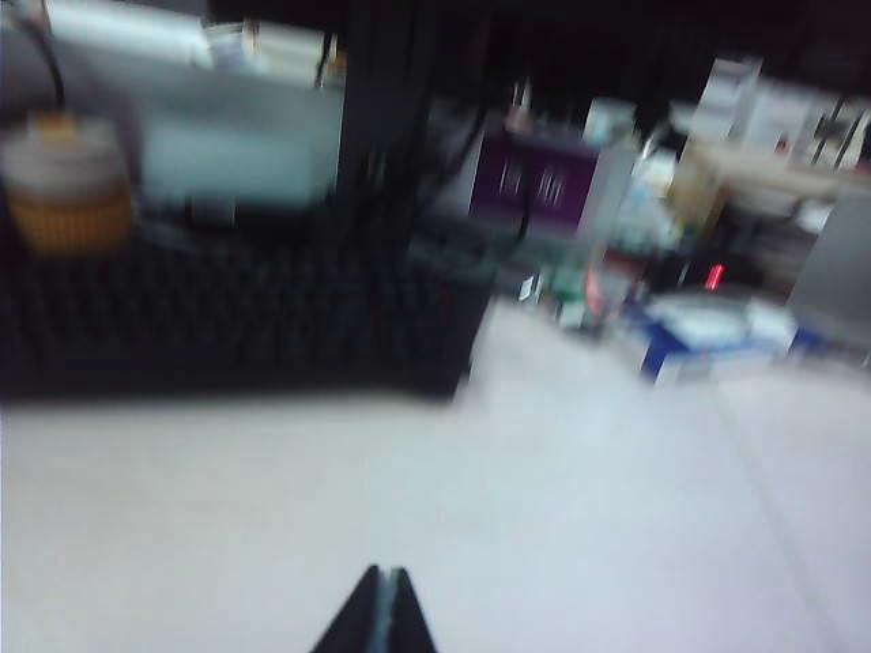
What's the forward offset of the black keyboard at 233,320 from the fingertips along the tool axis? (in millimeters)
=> 326 millimeters
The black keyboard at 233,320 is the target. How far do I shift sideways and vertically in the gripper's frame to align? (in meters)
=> 0.148 meters left; 0.131 meters down
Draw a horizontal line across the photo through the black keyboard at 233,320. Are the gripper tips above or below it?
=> below
